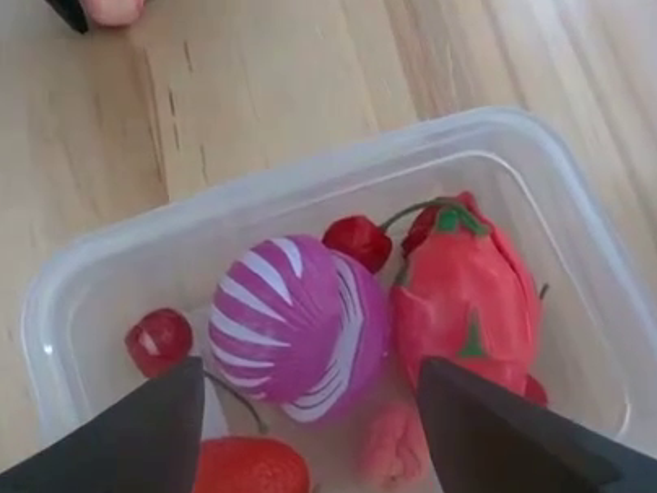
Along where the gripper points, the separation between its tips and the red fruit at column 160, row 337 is 57 mm.
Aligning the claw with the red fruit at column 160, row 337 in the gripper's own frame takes 46 mm left and 20 mm down.
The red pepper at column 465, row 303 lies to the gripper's right.
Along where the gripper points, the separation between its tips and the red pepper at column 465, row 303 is 49 mm.
